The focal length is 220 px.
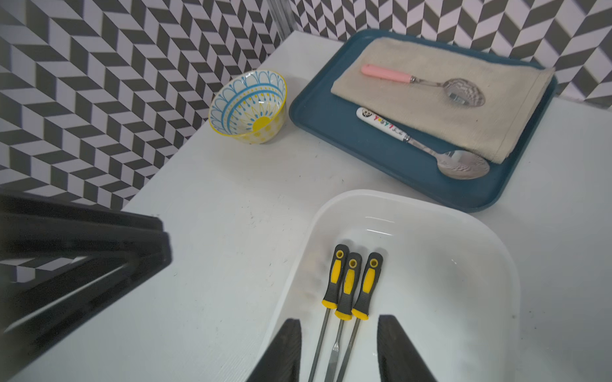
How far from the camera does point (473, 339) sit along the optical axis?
0.182 m

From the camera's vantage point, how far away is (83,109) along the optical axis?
0.363 m

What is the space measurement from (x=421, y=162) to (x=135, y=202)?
47.1cm

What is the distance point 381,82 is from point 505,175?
7.80 inches

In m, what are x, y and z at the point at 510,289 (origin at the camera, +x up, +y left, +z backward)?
(-0.067, -0.149, -0.148)

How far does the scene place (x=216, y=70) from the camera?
465mm

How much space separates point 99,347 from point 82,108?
1.042ft

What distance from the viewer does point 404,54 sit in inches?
13.22

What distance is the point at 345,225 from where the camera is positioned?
24.4 centimetres

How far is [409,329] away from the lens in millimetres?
201

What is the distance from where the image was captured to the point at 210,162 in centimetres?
39.2

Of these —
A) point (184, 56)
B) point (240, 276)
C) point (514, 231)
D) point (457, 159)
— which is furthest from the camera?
point (184, 56)

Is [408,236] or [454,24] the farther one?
[454,24]

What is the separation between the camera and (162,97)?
0.421 m

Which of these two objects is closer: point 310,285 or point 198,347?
point 310,285

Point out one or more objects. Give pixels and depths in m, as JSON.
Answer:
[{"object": "dark blue tray", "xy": [321, 122], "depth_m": 0.346}, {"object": "patterned bowl", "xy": [248, 107], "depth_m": 0.411}]

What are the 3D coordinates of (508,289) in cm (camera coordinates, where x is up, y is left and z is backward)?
(-6.8, -14.9, -15.0)

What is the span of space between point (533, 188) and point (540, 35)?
0.571 feet
